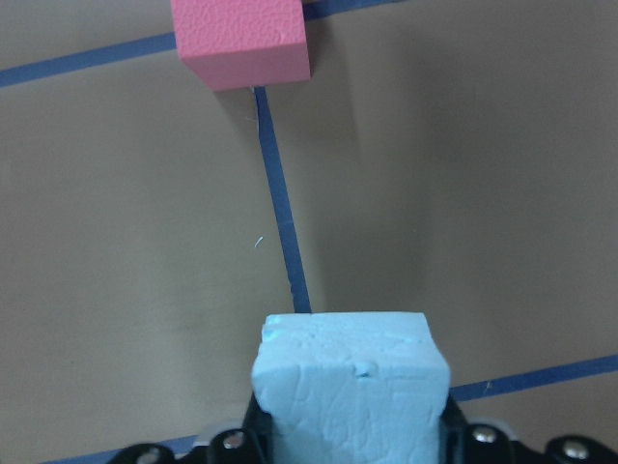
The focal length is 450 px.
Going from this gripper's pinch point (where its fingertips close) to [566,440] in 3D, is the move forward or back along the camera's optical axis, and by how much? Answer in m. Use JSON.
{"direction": "back", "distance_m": 0.057}

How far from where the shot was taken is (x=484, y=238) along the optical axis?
0.872 ft

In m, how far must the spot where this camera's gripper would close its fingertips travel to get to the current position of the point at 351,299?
0.11

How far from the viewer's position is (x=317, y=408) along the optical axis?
13.0 cm

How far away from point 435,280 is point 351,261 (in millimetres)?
51

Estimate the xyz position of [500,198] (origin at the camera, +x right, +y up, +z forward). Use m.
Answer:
(0.112, 0.021, 0.264)

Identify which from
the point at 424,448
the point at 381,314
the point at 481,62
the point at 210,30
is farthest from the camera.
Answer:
the point at 481,62

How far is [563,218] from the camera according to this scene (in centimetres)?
26.4

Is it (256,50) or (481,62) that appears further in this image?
(481,62)

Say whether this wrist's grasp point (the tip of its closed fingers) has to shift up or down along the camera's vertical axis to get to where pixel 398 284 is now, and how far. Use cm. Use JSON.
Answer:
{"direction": "up", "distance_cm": 2.7}

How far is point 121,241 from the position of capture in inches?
10.67

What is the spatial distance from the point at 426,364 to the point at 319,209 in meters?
0.15

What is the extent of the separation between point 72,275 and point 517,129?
0.917ft

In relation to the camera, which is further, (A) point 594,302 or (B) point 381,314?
(A) point 594,302

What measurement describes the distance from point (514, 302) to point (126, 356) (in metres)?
0.24

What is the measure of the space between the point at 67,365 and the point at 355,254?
0.19 meters

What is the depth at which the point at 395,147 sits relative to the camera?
264mm

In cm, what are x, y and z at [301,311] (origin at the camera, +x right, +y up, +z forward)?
(-0.6, -4.7, 27.1)

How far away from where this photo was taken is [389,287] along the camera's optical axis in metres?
0.27

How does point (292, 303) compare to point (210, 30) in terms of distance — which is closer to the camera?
point (210, 30)

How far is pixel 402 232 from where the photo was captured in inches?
10.50

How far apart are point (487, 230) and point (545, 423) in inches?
4.84

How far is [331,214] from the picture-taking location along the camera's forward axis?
0.877ft

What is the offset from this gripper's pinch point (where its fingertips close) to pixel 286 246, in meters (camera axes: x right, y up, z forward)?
(-0.028, 0.050, 0.109)

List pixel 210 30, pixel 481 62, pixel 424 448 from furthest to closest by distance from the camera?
pixel 481 62 → pixel 210 30 → pixel 424 448

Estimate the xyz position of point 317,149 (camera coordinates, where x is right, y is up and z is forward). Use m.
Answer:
(0.003, 0.050, 0.265)

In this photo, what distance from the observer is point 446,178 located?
26.5cm
